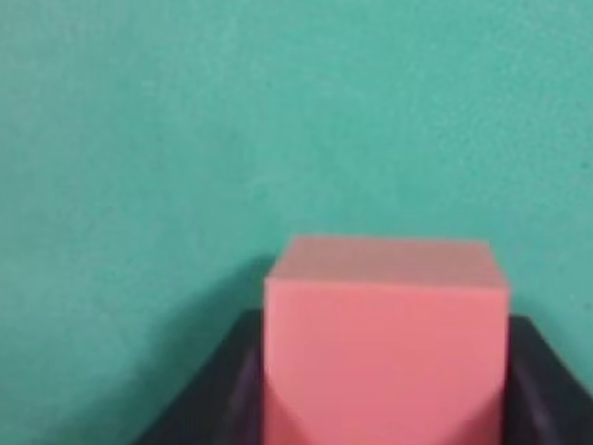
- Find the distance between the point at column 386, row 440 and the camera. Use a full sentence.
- The distance from the camera to the point at column 386, row 440 is 10.3 cm.
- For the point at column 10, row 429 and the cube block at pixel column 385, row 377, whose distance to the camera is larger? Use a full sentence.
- Of the point at column 10, row 429 and the cube block at pixel column 385, row 377, the one farther from the camera is the point at column 10, row 429.
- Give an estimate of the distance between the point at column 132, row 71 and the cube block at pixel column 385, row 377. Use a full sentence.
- The distance from the point at column 132, row 71 to the cube block at pixel column 385, row 377 is 6.8 cm.
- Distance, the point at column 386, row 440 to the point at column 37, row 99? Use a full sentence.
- The real-world distance between the point at column 386, row 440 and the point at column 37, row 99 is approximately 8.0 cm.
